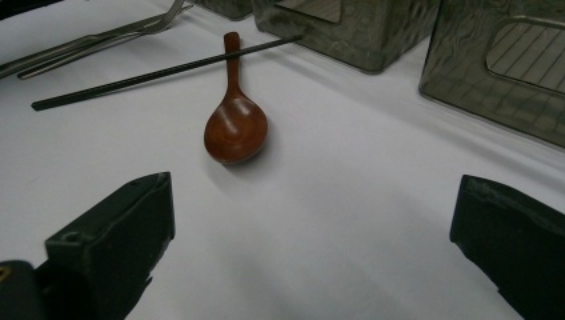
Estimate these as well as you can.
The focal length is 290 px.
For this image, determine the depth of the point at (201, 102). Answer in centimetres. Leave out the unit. 22.9
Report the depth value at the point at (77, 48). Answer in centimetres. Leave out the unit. 31.5
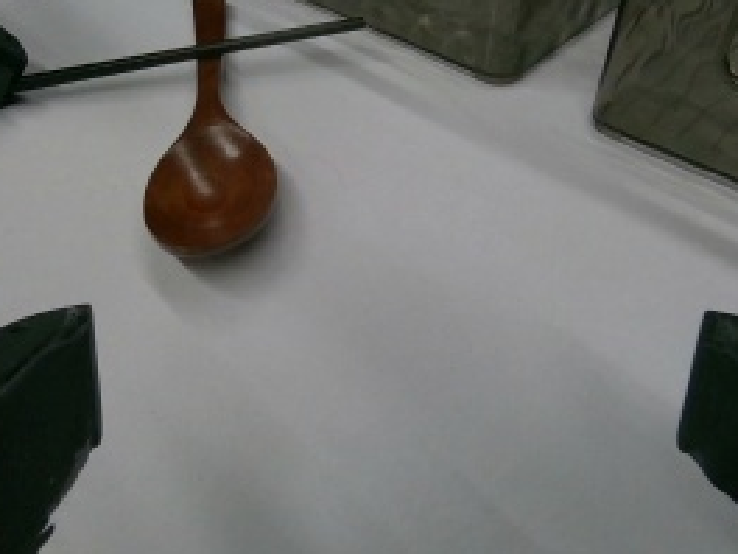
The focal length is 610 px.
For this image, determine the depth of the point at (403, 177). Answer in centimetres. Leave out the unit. 19.9
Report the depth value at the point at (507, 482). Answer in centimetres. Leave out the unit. 13.3
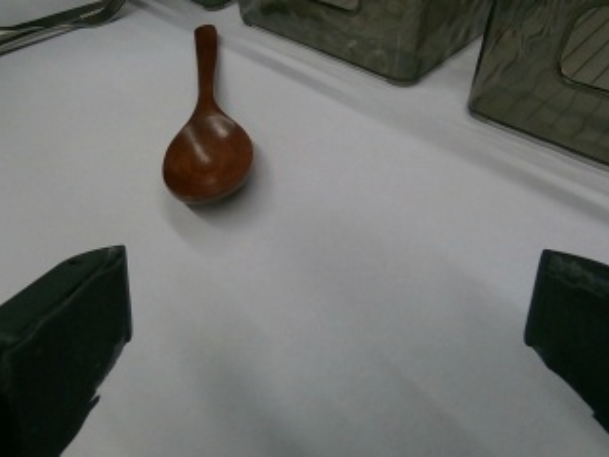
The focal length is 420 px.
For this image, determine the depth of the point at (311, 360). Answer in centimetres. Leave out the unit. 13.3
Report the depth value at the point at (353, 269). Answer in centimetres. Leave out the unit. 15.4
